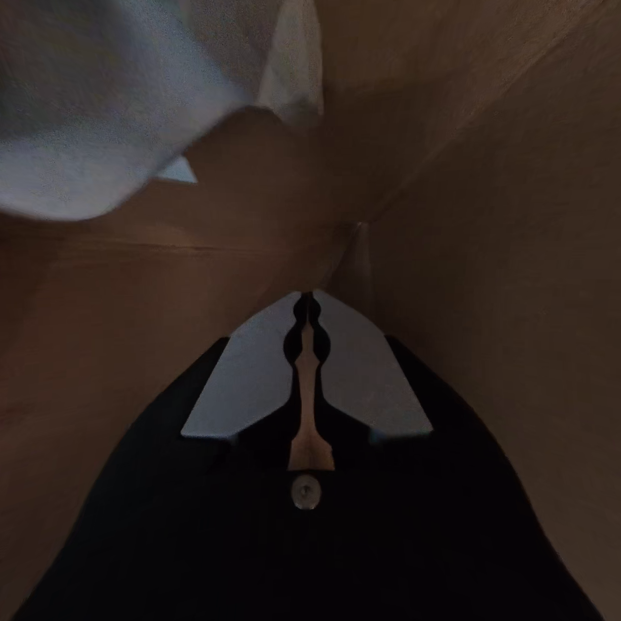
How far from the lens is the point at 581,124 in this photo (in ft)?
0.210

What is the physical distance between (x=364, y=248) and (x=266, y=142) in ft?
0.308

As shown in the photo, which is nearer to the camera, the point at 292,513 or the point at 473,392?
the point at 292,513

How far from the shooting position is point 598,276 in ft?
0.208

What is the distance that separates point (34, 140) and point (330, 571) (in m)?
0.081

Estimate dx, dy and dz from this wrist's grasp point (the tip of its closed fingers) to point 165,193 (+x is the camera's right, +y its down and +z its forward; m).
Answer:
(-0.060, -0.041, -0.036)

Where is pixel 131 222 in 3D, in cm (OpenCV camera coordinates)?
(-8.9, -4.4, 12.9)

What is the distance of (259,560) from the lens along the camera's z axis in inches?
1.65

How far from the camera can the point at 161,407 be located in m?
0.071

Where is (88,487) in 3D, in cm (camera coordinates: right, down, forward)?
(-12.4, 9.9, 14.5)

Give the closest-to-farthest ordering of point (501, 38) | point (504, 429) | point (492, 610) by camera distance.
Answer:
point (492, 610) < point (501, 38) < point (504, 429)

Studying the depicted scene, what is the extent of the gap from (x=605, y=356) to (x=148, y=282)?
0.190 metres

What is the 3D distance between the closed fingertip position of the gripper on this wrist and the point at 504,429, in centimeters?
10.0

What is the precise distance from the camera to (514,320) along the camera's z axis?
3.28 inches

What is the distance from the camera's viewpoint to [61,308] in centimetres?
13.3

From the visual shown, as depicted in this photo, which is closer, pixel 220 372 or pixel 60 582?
pixel 60 582

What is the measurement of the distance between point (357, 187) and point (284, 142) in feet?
0.146

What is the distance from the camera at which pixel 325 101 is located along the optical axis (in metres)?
0.075

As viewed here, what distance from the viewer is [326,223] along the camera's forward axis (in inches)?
5.99

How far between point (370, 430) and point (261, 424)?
0.027 m

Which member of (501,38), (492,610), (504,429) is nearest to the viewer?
(492,610)

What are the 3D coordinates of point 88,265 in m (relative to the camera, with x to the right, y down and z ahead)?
(-0.118, -0.024, 0.139)

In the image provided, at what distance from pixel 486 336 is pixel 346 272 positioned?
9.7 centimetres

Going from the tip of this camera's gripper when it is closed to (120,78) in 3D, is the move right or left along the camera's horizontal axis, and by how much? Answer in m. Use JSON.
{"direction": "left", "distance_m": 0.027}

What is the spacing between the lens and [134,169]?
5.0cm

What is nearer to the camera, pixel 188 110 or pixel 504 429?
pixel 188 110

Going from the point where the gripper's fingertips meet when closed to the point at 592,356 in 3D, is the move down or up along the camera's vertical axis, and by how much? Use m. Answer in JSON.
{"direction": "down", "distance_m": 0.019}
